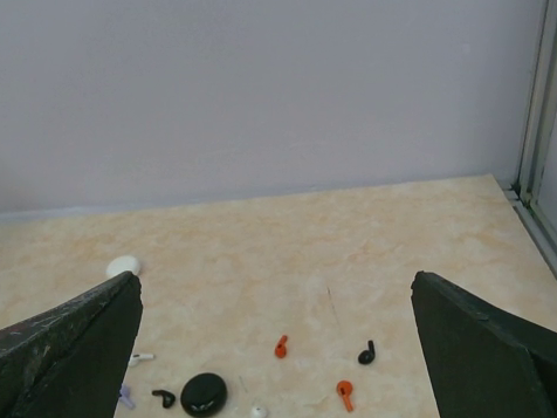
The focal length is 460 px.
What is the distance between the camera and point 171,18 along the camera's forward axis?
0.651 metres

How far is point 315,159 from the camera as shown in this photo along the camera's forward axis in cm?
76.1

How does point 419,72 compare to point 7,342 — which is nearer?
point 7,342

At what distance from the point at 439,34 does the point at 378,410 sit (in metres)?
0.497

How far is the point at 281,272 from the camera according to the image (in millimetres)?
630

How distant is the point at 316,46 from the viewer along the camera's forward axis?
657 mm

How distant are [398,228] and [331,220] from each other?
10.3cm

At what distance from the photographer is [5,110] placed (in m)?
0.753

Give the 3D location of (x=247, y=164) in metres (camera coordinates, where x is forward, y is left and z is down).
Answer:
(0.776, 0.052, -0.075)

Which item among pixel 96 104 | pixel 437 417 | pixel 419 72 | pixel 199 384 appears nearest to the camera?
pixel 437 417

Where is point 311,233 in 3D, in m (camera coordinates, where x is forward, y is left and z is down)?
(0.689, -0.050, 0.037)

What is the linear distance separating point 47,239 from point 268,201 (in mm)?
388

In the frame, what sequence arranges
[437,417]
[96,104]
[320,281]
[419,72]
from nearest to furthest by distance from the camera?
[437,417] → [320,281] → [419,72] → [96,104]

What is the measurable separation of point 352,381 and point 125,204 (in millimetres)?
545

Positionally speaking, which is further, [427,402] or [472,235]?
[472,235]

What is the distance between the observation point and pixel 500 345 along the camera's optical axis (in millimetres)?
90

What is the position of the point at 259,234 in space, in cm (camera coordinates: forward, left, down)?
(70.7, 2.9, 4.0)

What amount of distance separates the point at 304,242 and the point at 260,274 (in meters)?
0.086

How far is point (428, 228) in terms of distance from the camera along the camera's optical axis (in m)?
0.655

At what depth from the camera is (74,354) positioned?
10.1 cm

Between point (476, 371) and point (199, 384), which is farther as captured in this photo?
point (199, 384)

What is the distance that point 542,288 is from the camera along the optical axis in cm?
52.9

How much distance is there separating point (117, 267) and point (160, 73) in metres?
0.296
